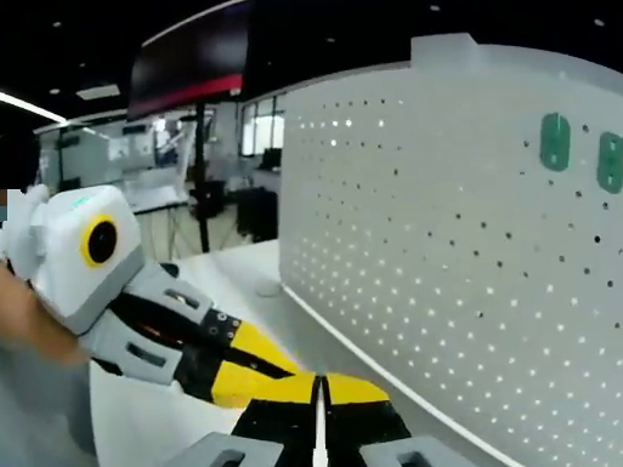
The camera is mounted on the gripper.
Input: Going by depth from the camera, is the point at x=401, y=369 the nearer one relative to the point at x=214, y=203? Write 1 for yes and 0 for no.
Output: 1
Input: Going by depth from the camera, is the point at x=411, y=356 the nearer one relative to the point at x=272, y=330? Write 1 for yes and 0 for no.
Output: 1
Input: Going by depth from the camera, is the point at x=473, y=279 the nearer one relative to the point at x=340, y=74? Write 1 for yes and 0 for no.
Output: 1
